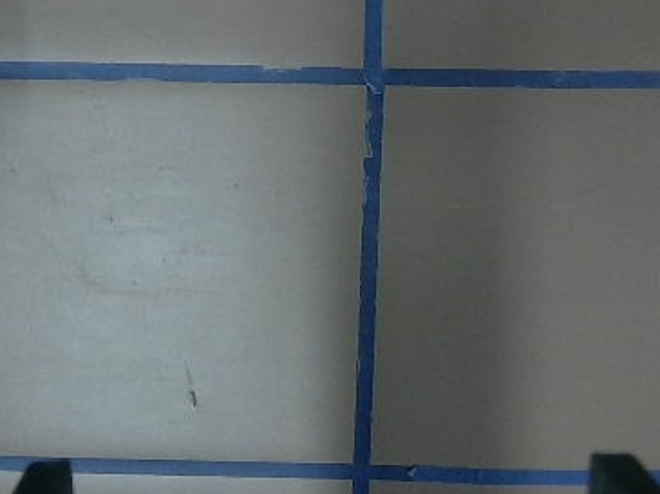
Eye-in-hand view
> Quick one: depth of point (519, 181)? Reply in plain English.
I'd say 19.5 in.
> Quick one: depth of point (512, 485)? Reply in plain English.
I'd say 21.2 in.
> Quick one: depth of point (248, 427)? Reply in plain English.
I'd say 20.5 in.
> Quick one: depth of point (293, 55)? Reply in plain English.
I'd say 18.5 in.
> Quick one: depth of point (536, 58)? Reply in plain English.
I'd say 18.9 in.
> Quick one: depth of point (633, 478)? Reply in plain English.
I'd say 5.6 in.
